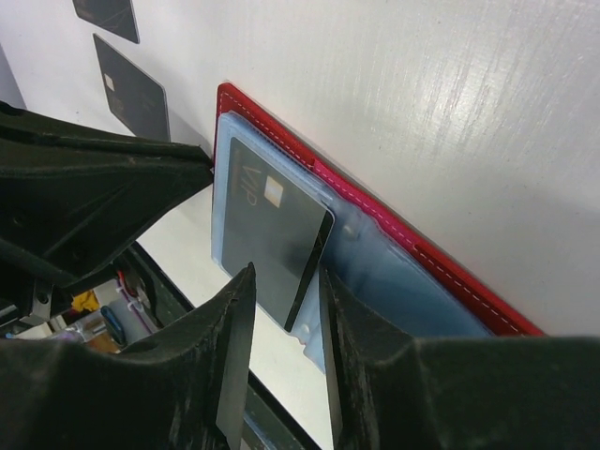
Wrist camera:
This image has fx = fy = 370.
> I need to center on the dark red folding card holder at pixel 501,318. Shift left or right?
Right
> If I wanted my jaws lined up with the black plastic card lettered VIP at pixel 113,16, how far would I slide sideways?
Left 95 mm
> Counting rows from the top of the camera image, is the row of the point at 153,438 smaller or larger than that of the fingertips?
Larger
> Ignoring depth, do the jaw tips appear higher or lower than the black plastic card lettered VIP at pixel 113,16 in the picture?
Lower
